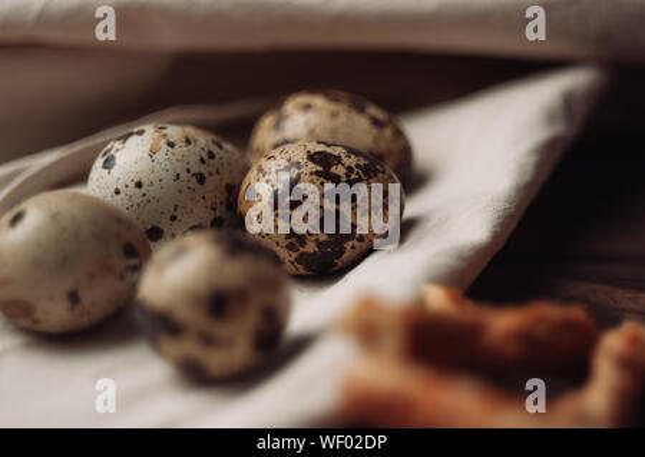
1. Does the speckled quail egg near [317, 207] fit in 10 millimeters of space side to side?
No.
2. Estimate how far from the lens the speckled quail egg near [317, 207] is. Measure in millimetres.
188 millimeters.
